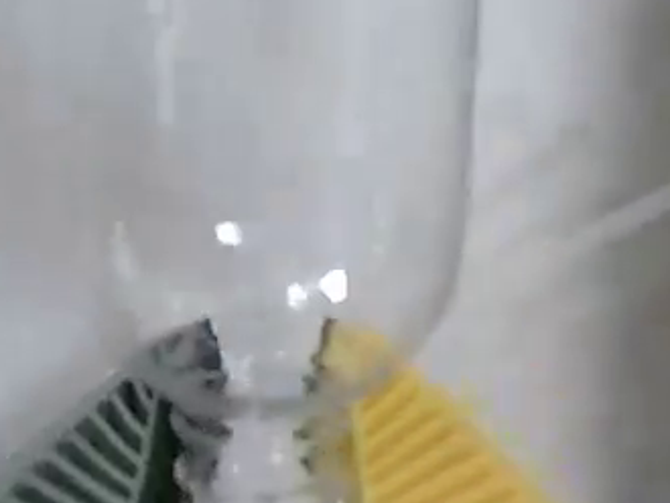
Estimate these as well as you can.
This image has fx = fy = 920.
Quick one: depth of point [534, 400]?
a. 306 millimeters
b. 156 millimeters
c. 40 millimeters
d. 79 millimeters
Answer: b
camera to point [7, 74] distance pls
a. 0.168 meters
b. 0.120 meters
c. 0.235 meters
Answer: b
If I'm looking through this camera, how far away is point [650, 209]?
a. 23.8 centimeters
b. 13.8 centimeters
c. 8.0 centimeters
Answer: b
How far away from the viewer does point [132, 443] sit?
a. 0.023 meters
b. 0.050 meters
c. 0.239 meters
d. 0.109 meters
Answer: d
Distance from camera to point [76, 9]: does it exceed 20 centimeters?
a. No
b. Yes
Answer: a
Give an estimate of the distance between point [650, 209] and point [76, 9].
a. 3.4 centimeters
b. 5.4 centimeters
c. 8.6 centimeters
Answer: c
